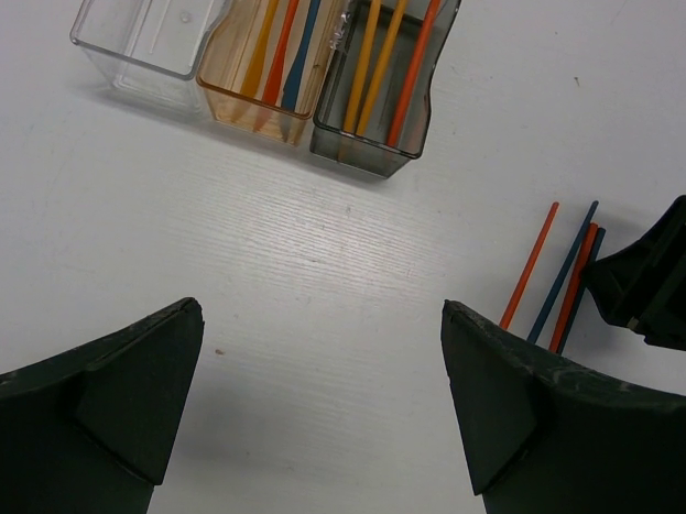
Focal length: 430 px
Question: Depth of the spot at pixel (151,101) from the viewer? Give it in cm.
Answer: It's roughly 34.1 cm from the lens.

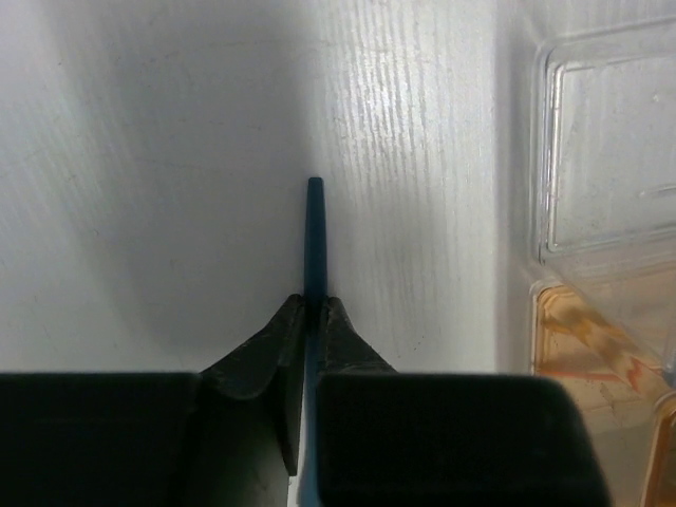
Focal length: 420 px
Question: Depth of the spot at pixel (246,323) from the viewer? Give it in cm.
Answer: It's roughly 15.1 cm from the lens.

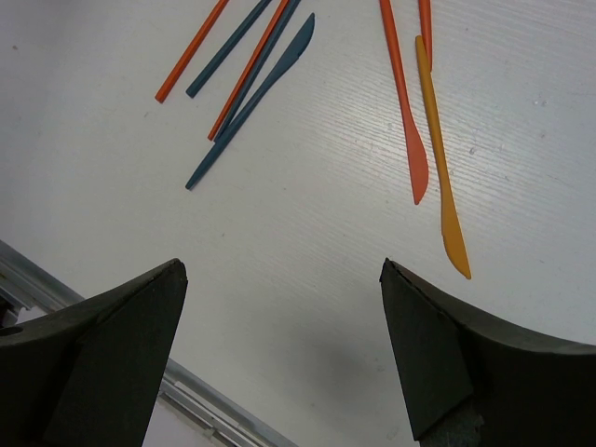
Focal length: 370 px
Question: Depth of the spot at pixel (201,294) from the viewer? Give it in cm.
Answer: It's roughly 34.2 cm from the lens.

